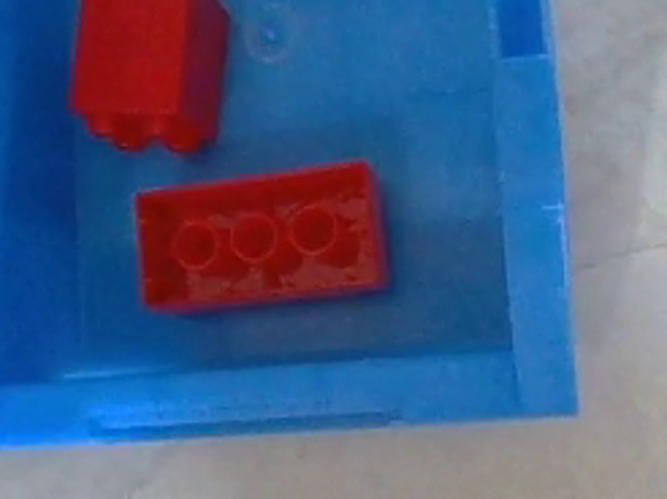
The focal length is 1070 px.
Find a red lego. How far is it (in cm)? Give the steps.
Pixel: (277, 237)
Opposite edges: (141, 258), (380, 224)
Apparent span = sqrt((380 - 141)^2 + (258 - 224)^2) = 241 px
True span: about 6.5 cm
Distance = focal length * true span / apparent span = 1070 * 6.5 / 241 = 28.9 cm
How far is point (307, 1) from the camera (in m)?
0.305
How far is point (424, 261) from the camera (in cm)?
28.9
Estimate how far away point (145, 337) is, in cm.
30.7
